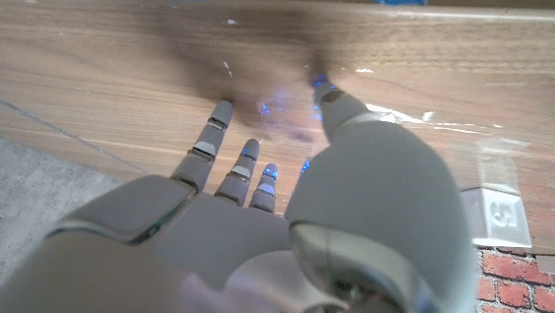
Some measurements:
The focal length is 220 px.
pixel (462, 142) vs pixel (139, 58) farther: pixel (462, 142)
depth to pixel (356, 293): 48mm
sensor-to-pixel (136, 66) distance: 157mm
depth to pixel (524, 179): 220mm
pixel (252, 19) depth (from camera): 108mm
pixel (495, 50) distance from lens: 101mm
